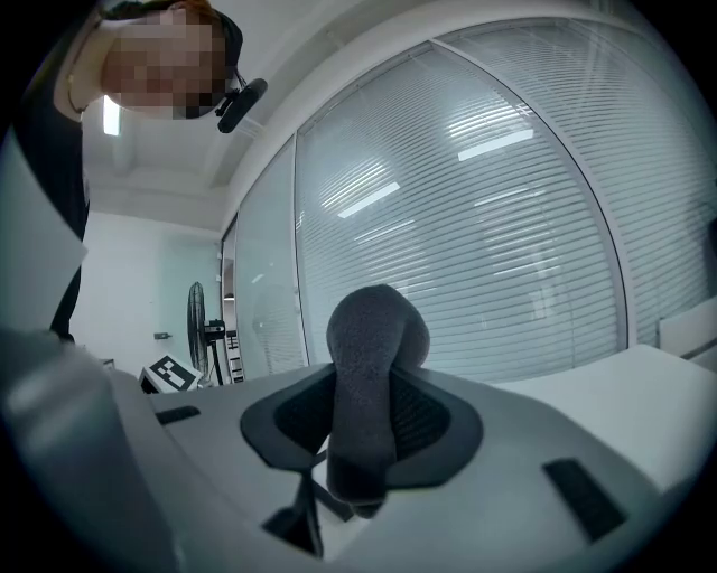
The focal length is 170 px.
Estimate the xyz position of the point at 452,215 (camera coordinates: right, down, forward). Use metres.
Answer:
(0.230, -0.179, 0.401)

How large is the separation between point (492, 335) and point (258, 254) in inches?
50.35

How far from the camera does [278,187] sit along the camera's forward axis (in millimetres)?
936

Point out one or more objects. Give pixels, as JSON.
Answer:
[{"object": "cloth", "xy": [369, 347]}]

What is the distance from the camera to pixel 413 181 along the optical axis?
0.462 meters

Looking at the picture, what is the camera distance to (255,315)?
1000 millimetres

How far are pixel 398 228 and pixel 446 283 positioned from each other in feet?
0.705

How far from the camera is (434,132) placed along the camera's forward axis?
1.366ft

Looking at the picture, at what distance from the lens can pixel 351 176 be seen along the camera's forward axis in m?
0.606

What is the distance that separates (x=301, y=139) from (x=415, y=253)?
1.089m

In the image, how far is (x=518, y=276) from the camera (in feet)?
1.011

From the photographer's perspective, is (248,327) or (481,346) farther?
(248,327)

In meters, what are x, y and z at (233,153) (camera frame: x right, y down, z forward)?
(-1.859, -1.823, 1.656)

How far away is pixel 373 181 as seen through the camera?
54.5 centimetres

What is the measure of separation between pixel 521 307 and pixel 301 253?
804 millimetres

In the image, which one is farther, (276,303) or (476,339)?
(276,303)

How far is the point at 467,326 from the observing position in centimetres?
37.4

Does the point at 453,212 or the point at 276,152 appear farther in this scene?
the point at 276,152
